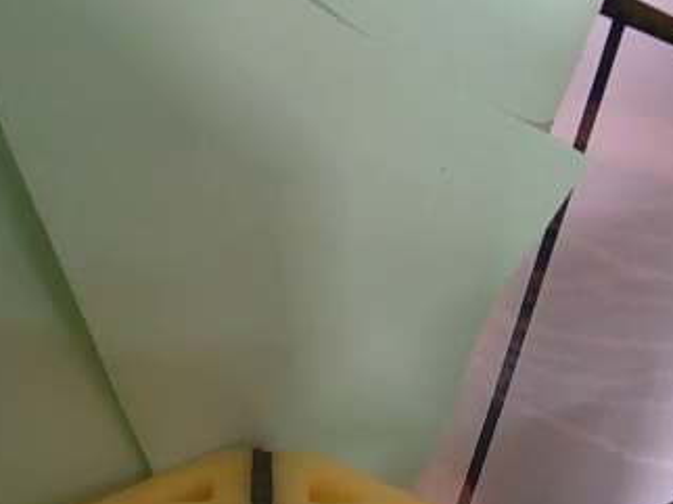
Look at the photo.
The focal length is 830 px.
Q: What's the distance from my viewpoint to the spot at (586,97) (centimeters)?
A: 11.9
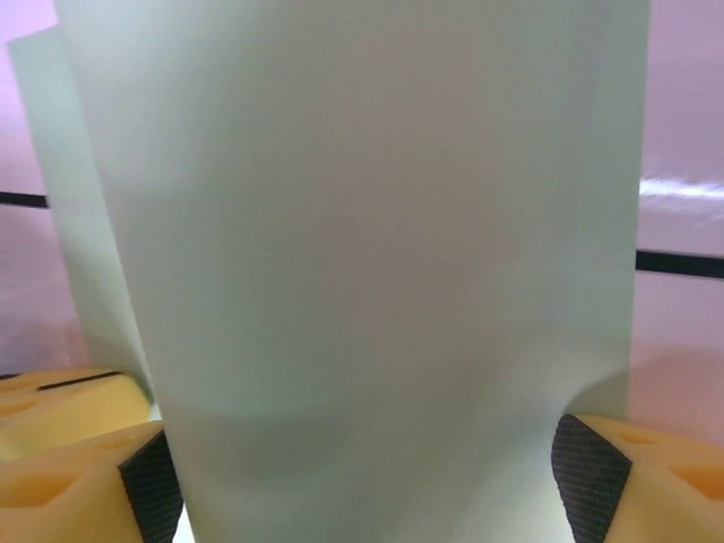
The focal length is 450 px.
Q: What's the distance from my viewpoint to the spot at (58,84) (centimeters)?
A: 11.5
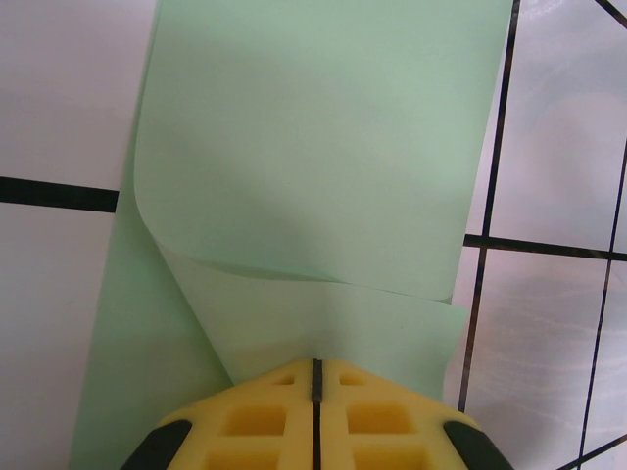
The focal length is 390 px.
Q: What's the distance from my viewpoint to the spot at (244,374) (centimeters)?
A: 8.6
